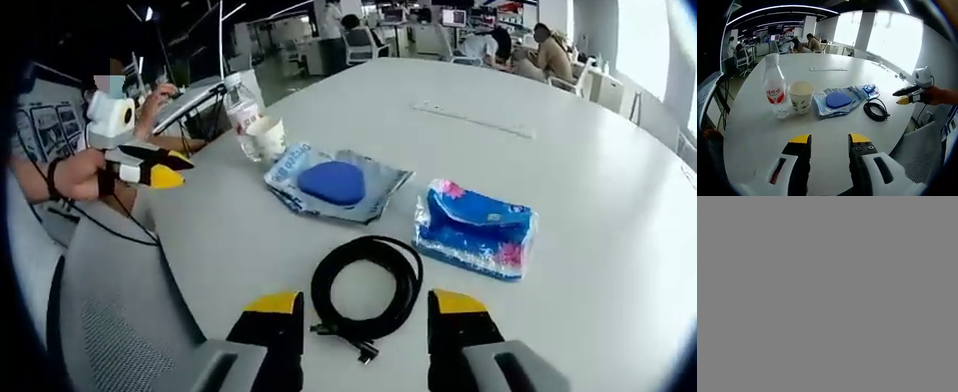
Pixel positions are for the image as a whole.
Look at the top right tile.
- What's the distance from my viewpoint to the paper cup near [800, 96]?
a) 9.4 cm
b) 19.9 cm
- b) 19.9 cm
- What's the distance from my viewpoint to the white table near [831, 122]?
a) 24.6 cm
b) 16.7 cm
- a) 24.6 cm
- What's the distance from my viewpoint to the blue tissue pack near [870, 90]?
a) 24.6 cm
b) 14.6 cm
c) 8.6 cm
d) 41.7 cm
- d) 41.7 cm
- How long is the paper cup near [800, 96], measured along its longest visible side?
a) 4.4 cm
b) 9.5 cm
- b) 9.5 cm
